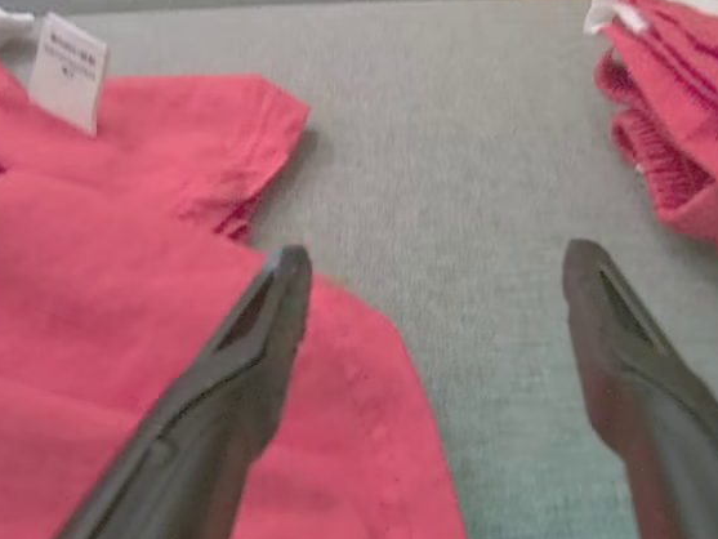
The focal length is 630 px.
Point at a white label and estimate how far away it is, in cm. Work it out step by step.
Location: (68, 72)
Endpoints: (60, 116), (79, 28)
Apparent size = √((79 - 60)² + (116 - 28)²) = 90 px
Physical size ≈ 3.0 cm
Depth = focal length · physical size / apparent size = 630 · 3.0 / 90 = 21.0 cm
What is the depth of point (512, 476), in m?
0.15
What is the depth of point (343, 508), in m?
0.14
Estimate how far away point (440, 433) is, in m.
0.16
